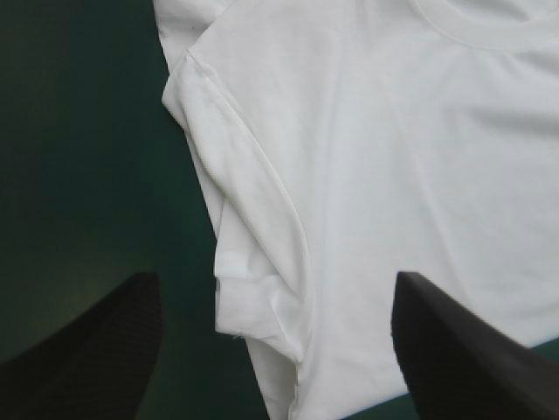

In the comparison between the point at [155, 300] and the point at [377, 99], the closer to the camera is the point at [155, 300].
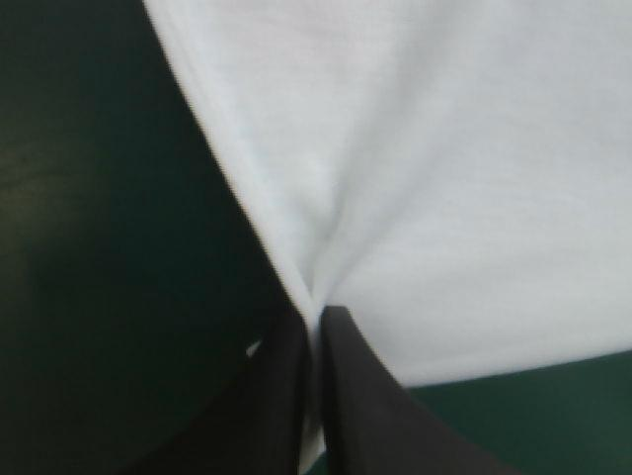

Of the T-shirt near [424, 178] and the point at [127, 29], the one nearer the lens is the point at [127, 29].
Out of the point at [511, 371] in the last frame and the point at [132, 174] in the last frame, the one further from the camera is the point at [511, 371] in the last frame.
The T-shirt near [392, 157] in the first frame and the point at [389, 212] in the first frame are 0.041 m apart.
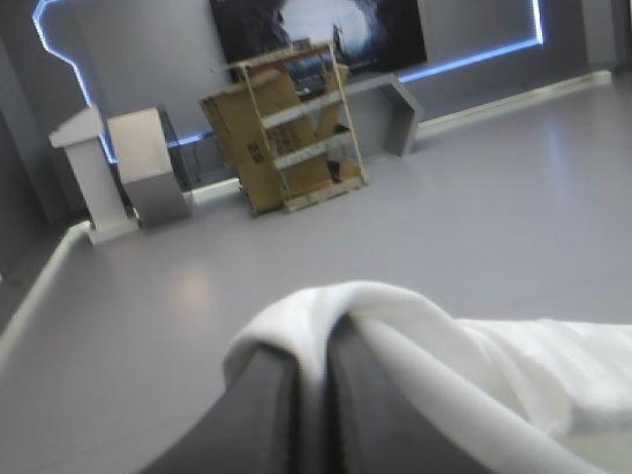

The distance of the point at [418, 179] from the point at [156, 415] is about 2.980 m.
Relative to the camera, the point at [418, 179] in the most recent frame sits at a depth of 4.744 m.
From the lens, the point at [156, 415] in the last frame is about 2.521 m away.
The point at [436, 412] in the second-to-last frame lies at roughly 0.140 m from the camera.
